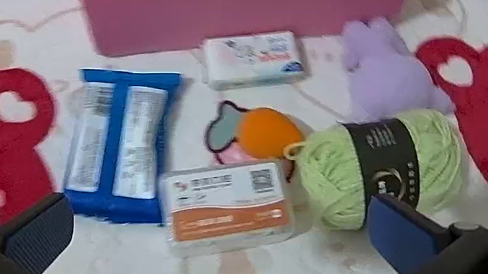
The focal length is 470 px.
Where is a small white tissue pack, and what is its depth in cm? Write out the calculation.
Location: (253, 58)
Endpoints: (203, 65), (301, 56)
Size in the image = √((301 - 203)² + (65 - 56)²) = 98 px
Actual size ≈ 8.5 cm
Depth = focal length × actual size / size in the image = 470 × 8.5 / 98 = 40.8 cm
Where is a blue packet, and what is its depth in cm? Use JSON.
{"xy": [119, 142], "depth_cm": 35.3}
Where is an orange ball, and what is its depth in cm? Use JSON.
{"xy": [268, 129], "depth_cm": 35.7}
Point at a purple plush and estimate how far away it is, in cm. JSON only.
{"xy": [382, 77], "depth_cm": 37.9}
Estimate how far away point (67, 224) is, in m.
0.126
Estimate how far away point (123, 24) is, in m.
0.362
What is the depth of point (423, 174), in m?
0.299
